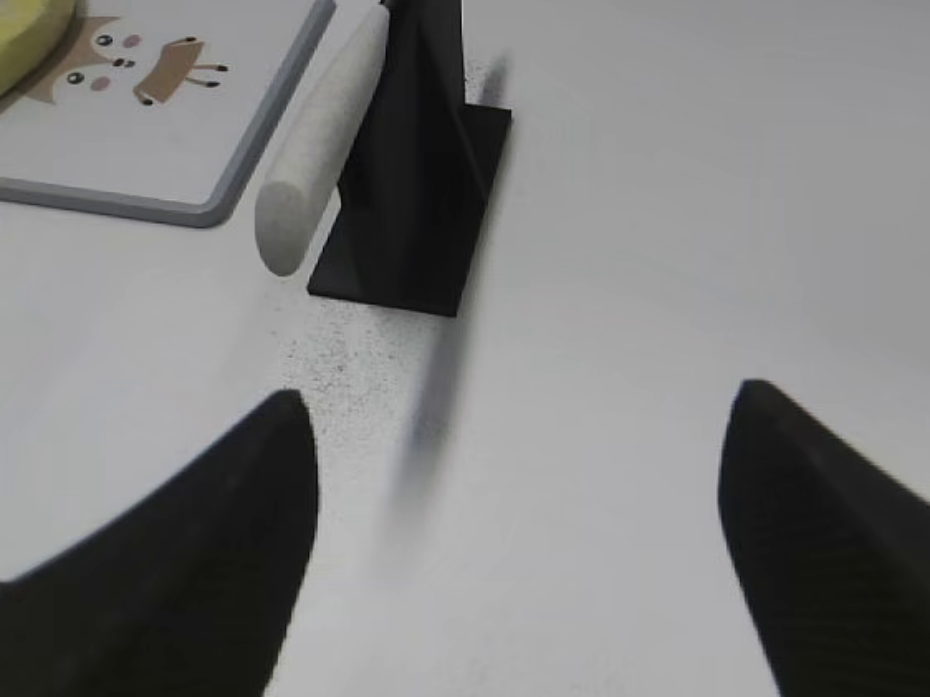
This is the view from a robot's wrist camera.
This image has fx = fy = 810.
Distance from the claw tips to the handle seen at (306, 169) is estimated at 17.4 cm.
